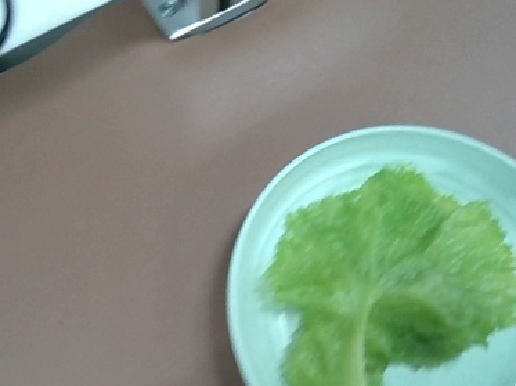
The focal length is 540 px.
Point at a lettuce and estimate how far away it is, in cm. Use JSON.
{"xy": [394, 273], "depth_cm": 27.5}
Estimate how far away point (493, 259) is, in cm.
27.6
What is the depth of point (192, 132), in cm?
32.0
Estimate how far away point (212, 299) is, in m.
0.29
